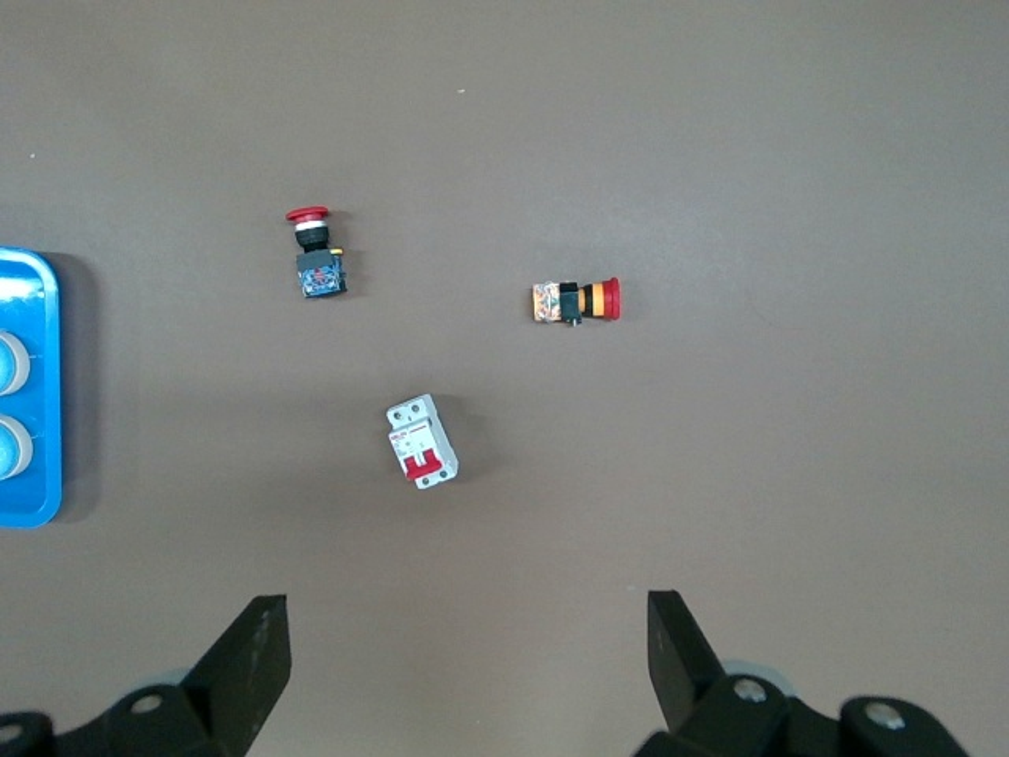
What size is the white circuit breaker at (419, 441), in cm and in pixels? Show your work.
Physical size ≈ 7.6 cm
Opposite edges: (404, 403), (437, 483)
Size in the image = √((437 - 404)² + (483 - 403)²) = 87 px
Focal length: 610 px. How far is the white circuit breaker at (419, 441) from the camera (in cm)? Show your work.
Distance from the camera = focal length × physical size / size in the image = 610 × 7.6 / 87 = 53.3 cm
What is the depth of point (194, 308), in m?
0.576
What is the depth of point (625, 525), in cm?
58.9
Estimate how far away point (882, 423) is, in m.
0.570
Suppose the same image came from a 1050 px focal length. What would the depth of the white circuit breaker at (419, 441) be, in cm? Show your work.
Distance from the camera = focal length × physical size / size in the image = 1050 × 7.6 / 87 = 91.7 cm
